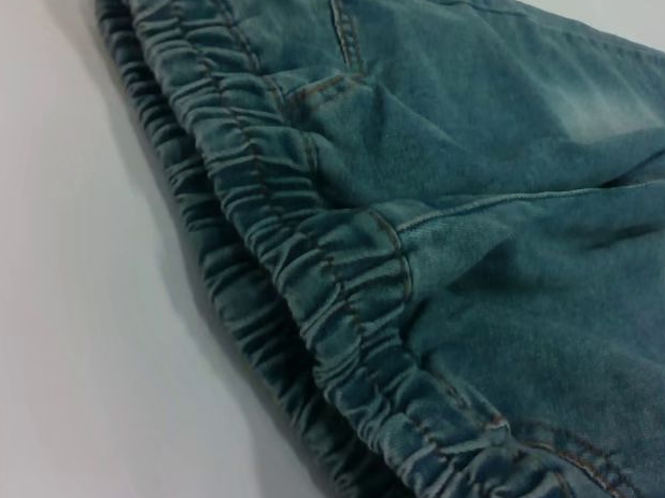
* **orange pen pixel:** No orange pen in view.
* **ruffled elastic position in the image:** (314, 283)
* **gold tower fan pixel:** No gold tower fan in view.
